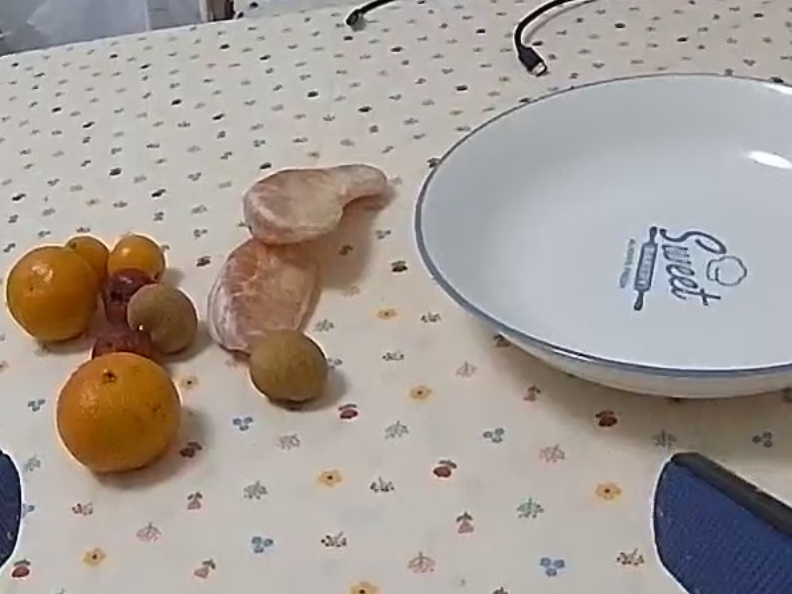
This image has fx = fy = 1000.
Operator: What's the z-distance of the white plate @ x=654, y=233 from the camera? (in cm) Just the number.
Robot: 39.0
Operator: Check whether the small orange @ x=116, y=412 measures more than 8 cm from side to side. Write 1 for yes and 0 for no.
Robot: 0
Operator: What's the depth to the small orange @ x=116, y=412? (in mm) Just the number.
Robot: 321
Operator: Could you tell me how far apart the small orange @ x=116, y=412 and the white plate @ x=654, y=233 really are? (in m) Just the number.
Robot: 0.222
